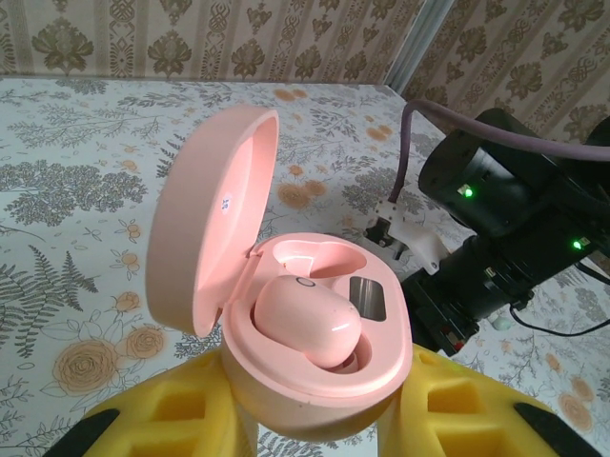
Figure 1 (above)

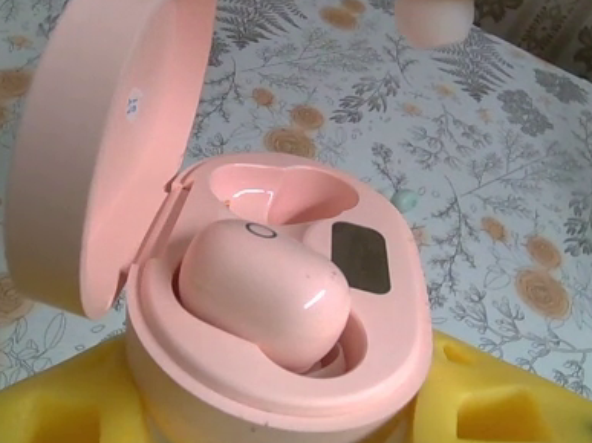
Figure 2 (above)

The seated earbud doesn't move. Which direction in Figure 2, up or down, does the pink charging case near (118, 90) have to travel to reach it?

down

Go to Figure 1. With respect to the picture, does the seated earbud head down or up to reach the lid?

up

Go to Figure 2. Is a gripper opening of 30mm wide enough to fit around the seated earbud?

yes

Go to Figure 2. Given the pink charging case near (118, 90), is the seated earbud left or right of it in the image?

right

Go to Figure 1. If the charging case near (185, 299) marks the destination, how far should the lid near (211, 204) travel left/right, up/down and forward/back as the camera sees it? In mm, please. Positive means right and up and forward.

-6, -16, 5

